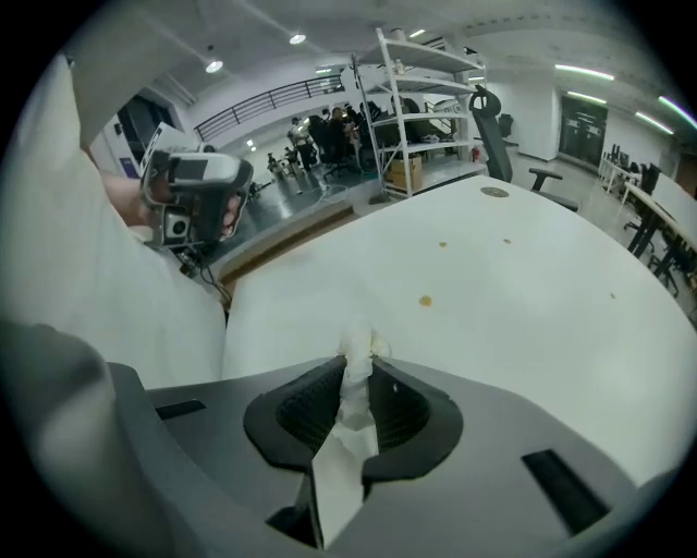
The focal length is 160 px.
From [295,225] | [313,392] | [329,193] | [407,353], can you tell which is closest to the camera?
[313,392]

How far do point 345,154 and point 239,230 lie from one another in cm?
233.0

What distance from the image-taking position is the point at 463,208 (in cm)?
23.2

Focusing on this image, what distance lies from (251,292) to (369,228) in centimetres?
21.0

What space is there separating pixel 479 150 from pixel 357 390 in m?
3.96

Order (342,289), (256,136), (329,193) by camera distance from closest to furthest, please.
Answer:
(342,289), (329,193), (256,136)

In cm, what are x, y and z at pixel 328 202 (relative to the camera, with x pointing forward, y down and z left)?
(206.4, -100.8, 37.0)

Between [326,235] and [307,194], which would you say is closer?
[326,235]

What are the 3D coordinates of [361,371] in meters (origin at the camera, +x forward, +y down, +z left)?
(0.097, 0.059, -0.003)

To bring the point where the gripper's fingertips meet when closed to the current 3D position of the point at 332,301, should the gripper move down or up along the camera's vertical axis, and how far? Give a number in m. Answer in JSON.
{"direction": "up", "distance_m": 0.028}

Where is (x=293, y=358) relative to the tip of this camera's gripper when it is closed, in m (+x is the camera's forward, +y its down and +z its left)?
(0.033, 0.022, 0.052)

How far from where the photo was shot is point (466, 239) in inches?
7.23

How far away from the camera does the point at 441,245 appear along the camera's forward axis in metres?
0.19

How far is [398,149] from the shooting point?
1572mm

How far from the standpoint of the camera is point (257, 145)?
12.785ft

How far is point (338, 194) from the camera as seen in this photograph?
2110 millimetres

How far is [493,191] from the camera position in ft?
0.83

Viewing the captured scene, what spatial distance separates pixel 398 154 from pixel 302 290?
7.207 ft

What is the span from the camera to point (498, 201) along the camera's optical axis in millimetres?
225

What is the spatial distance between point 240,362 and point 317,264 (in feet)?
0.51

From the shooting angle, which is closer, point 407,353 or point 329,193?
point 407,353

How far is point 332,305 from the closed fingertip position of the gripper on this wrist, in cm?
7.0

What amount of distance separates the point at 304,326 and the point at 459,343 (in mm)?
142

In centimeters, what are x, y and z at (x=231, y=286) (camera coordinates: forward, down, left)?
(159.9, 9.2, 140.5)

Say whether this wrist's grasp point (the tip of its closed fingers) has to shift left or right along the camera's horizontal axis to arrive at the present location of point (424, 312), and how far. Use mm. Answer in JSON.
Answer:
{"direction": "right", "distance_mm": 67}

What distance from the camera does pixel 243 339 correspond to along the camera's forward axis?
0.17 meters

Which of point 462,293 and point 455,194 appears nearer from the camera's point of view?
point 462,293
